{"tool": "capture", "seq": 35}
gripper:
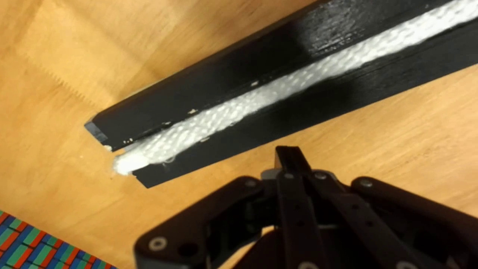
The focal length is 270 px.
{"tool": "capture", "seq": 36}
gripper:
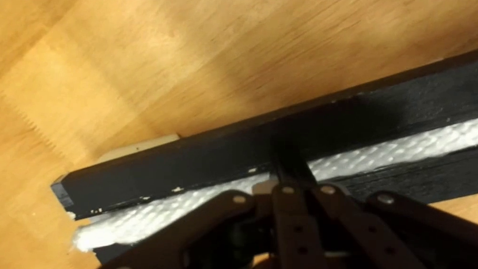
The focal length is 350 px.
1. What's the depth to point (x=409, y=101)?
161 mm
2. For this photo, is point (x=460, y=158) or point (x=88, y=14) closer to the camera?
Point (x=460, y=158)
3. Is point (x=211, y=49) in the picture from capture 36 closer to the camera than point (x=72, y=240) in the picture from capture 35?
Yep
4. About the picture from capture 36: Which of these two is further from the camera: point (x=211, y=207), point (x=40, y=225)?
Point (x=40, y=225)
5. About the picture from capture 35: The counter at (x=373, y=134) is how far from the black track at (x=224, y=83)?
157 mm
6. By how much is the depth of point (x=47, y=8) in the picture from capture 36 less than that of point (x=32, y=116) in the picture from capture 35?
36 mm
